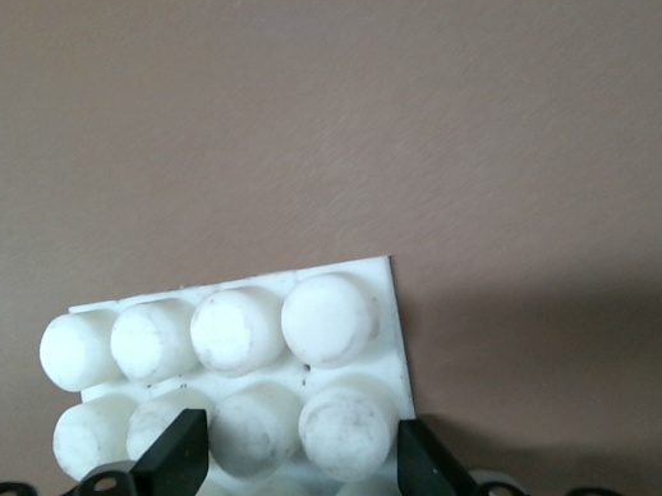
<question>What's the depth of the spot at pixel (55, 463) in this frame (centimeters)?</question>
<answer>Roughly 20.8 cm.</answer>
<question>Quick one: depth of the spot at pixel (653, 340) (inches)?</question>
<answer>Roughly 5.2 in.</answer>
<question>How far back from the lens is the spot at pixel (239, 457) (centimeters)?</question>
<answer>Roughly 14.5 cm.</answer>
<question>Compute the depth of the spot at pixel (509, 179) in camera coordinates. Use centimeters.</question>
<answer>Roughly 14.5 cm.</answer>
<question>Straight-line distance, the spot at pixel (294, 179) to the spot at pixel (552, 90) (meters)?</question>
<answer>Roughly 0.085 m.</answer>
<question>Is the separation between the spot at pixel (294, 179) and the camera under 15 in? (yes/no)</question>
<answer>Yes.</answer>
